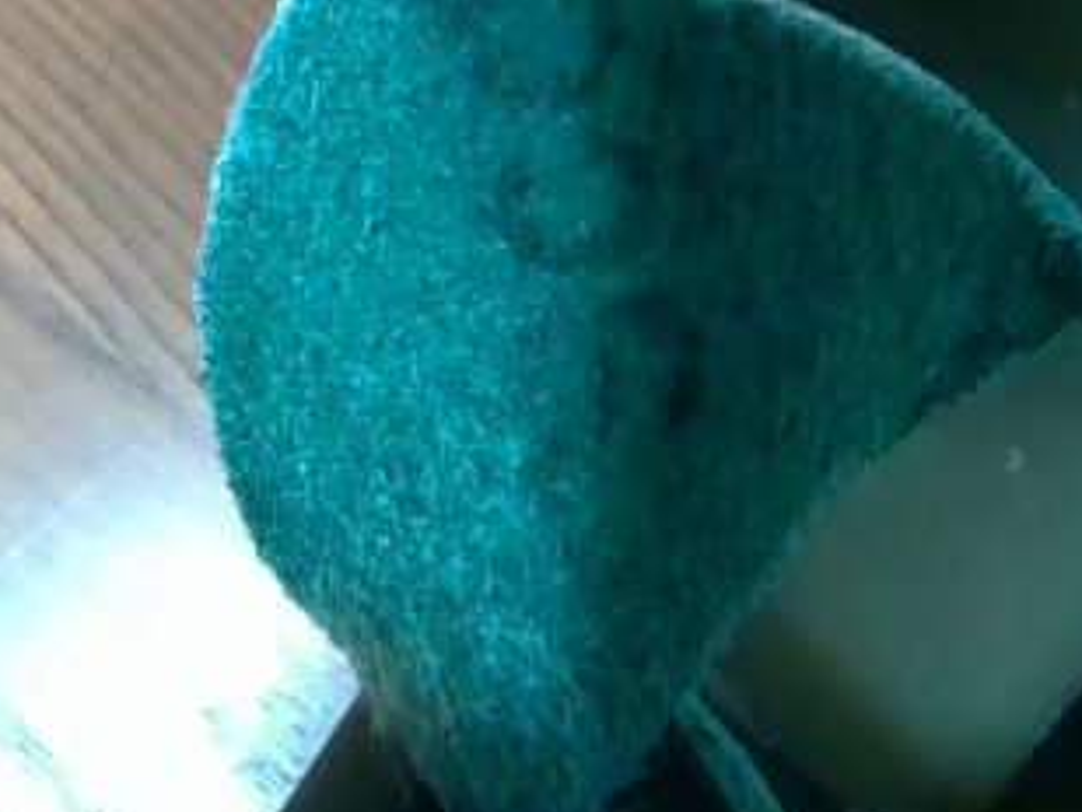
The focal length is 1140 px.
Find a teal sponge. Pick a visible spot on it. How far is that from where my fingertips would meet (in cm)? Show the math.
Where the fingertips would meet: at (497, 695), depth ≈ 9.5 cm
Teal sponge: at (604, 362), depth ≈ 7.0 cm
Ahead = object depth - fingertip depth = 7.0 - 9.5 = -2.5 cm
Right of the fingertips ≈ 0.7 cm
Down from the fingertips ≈ -2.9 cm
Straight-line distance = √(ahead² + right² + down²) = √((-2.5)² + 0.7² + (-2.9)²) = 3.9 cm
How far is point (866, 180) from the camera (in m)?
0.074
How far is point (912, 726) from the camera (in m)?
0.227
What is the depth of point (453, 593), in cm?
7.0
